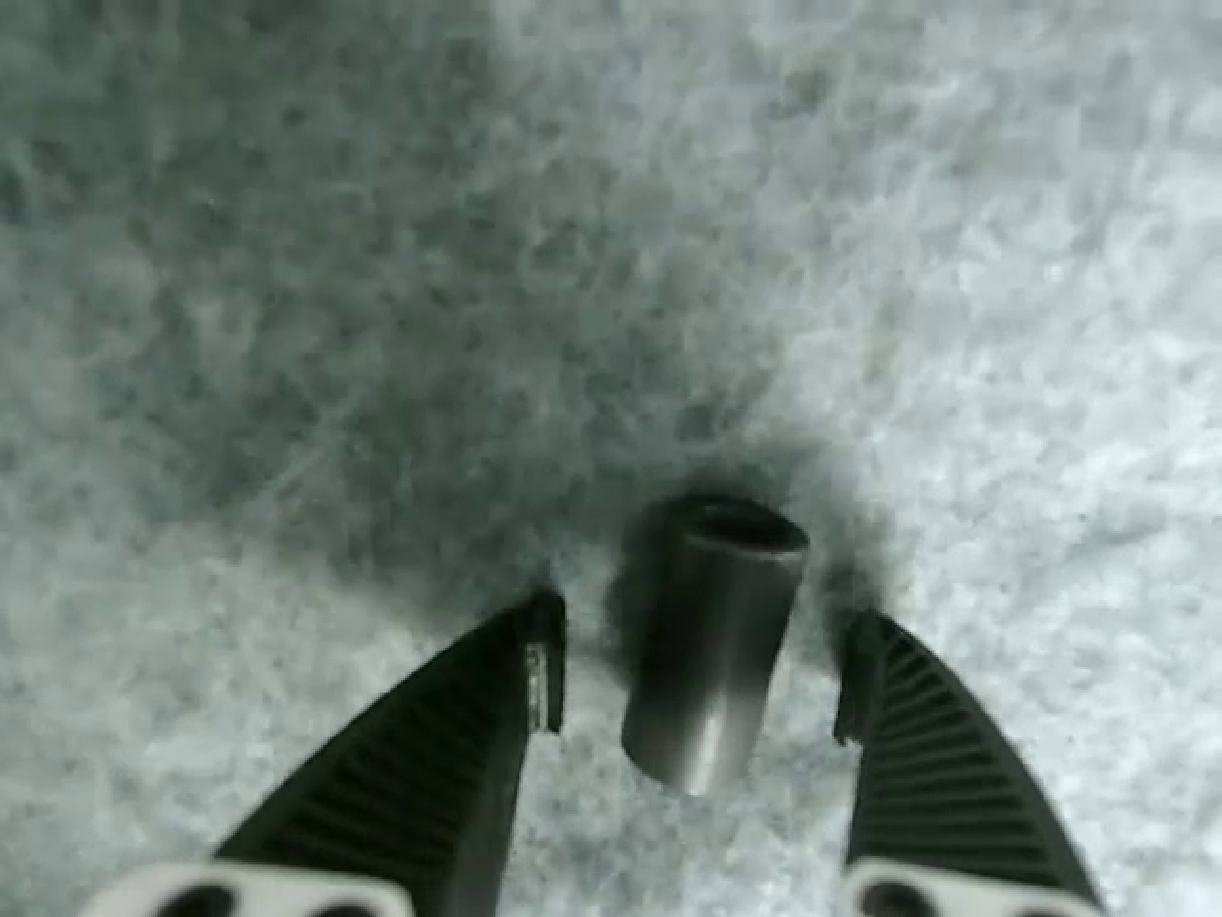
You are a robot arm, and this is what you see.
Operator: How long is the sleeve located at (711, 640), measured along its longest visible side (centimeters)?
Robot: 3.6 cm
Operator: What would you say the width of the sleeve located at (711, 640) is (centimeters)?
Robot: 1.7 cm
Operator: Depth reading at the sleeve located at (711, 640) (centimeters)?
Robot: 10.1 cm
